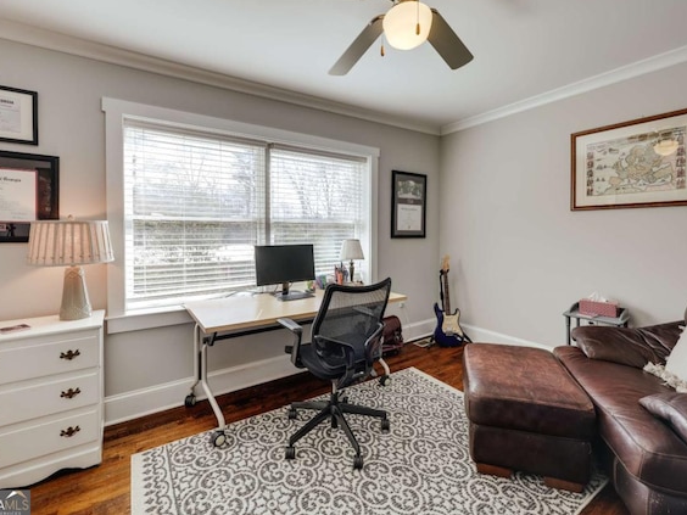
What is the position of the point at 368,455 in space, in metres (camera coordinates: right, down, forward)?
(0.14, 1.16, 1.88)

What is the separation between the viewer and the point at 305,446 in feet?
6.46

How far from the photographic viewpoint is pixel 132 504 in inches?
61.0

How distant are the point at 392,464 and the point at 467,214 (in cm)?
279

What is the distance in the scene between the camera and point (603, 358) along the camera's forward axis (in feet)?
6.68

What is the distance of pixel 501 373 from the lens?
6.08 ft

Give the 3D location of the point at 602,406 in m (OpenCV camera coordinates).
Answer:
(1.27, 0.73, 1.59)

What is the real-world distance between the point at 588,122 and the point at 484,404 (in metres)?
2.56

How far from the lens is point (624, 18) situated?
1867 millimetres

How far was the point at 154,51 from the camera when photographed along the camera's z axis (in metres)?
2.20

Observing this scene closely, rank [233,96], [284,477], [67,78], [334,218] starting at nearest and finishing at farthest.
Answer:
[284,477]
[67,78]
[233,96]
[334,218]

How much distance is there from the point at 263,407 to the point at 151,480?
831 millimetres

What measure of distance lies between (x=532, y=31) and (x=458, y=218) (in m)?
2.08

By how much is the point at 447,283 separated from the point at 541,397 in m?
2.28

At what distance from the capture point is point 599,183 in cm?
268

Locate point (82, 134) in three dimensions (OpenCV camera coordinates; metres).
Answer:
(-1.72, -0.81, 2.10)

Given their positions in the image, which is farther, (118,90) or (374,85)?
(374,85)

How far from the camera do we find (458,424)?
7.19 ft

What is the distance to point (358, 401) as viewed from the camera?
2.47m

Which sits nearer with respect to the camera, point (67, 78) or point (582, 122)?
point (67, 78)

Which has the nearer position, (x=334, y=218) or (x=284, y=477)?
(x=284, y=477)

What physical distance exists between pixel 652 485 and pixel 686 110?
2.42 meters

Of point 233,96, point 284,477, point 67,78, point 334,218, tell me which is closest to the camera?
point 284,477
